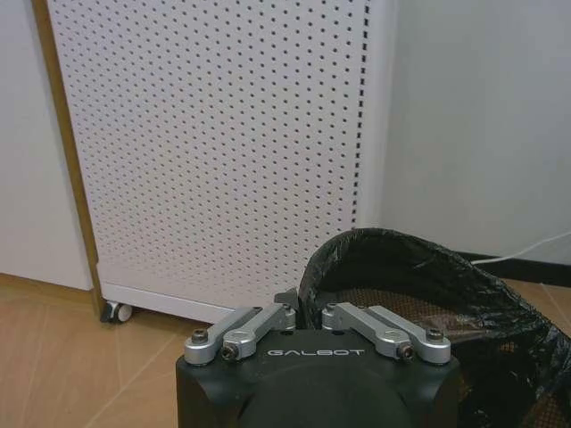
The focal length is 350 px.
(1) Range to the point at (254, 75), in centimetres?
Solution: 49.3 cm from the camera.
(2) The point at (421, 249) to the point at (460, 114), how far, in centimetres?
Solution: 71.5 cm or so.
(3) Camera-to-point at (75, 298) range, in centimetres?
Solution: It's 81.8 cm away.
